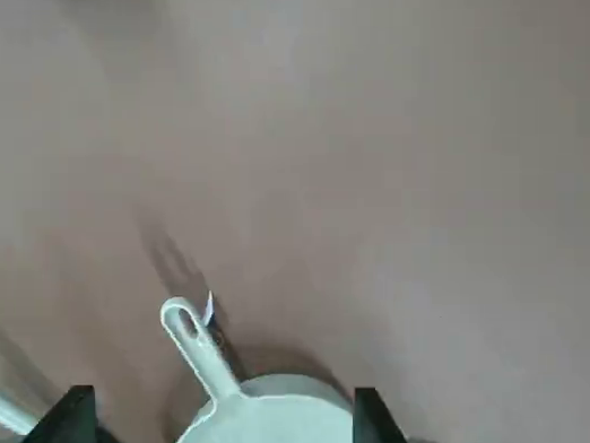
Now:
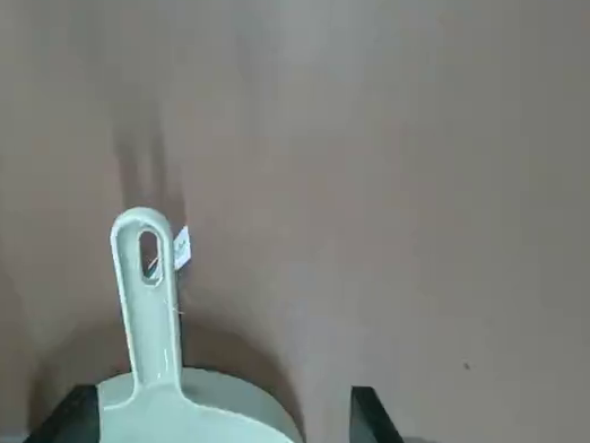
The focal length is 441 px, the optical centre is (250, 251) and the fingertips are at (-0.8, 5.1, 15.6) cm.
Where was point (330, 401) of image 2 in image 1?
[354, 368]
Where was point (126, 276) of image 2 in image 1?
[180, 340]
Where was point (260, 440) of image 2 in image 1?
[311, 409]
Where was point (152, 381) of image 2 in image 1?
[223, 394]
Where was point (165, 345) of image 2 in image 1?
[222, 370]
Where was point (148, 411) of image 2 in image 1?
[230, 415]
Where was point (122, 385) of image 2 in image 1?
[210, 402]
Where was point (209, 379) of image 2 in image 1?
[262, 380]
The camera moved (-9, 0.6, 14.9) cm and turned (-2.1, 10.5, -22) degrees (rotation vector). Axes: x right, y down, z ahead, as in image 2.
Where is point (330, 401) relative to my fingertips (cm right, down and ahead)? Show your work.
Match in image 1: (354, 368)
Lens distortion: small
Corrected for the turn = (354, 368) rotated by (2.1, -10.5, 22) degrees = (226, 364)
Disparity in x = 226 − 330 = -104 px
Pixels from centre = 226 − 250 = -24 px
Depth = (focal length × move right − pixels from centre × move ahead) / disparity = (441 × (-9) − (-24) × 14.9) / (-104) = (-3969 − (-357.6)) / (-104) = -3611.4 / (-104) = 34.7 cm
Right of the camera = (x − centre x) × depth / focal length = (330 − 250) × 34.7 / 441 = 6.3 cm
Down from the camera = (y − centre y) × depth / focal length = (401 − 251) × 34.7 / 441 = 11.8 cm
Offset = (right, down, depth) − fingertips = (6.3, 11.8, 34.7) − (-0.8, 5.1, 15.6) = (7.1, 6.7, 19.1) cm
If I closed now, would that point be between the fingertips? no
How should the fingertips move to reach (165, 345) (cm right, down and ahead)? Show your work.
Match in image 1: (222, 370)
Lens distortion: small
Corrected for the turn = (222, 370) rotated by (2.1, -10.5, 22) degrees = (100, 322)
Disparity in x = 100 − 165 = -65 px
Pixels from centre = 100 − 250 = -150 px
Depth = (focal length × move right − pixels from centre × move ahead) / disparity = (441 × (-9) − (-150) × 14.9) / (-65) = (-3969 − (-2235)) / (-65) = -1734 / (-65) = 26.7 cm
Right of the camera = (x − centre x) × depth / focal length = (165 − 250) × 26.7 / 441 = -5.1 cm
Down from the camera = (y − centre y) × depth / focal length = (345 − 251) × 26.7 / 441 = 5.7 cm
Offset = (right, down, depth) − fingertips = (-5.1, 5.7, 26.7) − (-0.8, 5.1, 15.6) = (-4.3, 0.6, 11.1) cm
If I closed now, would that point be between the fingertips? no
